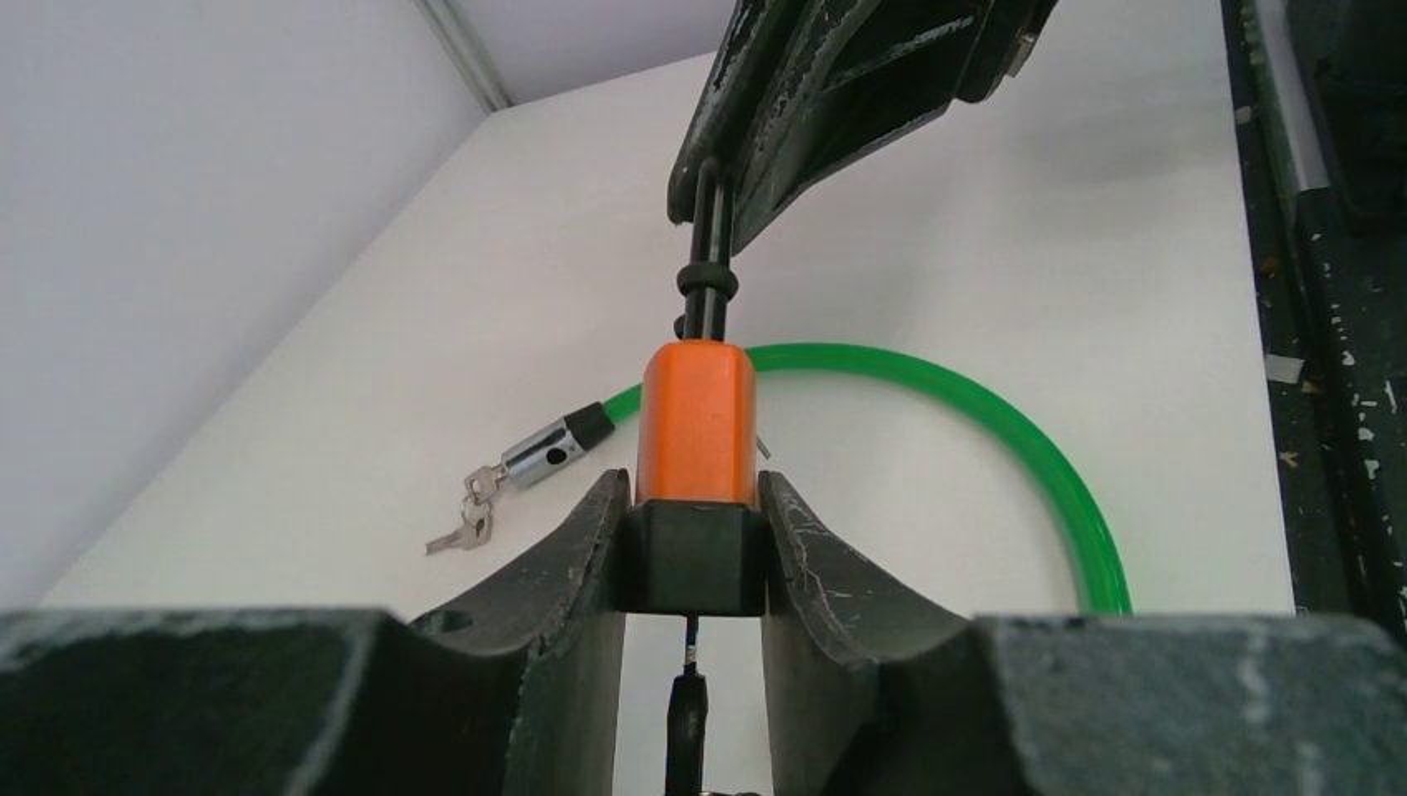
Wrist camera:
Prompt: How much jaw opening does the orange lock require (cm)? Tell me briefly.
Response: 1.8 cm or so.

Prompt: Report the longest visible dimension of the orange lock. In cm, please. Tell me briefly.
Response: Roughly 2.6 cm.

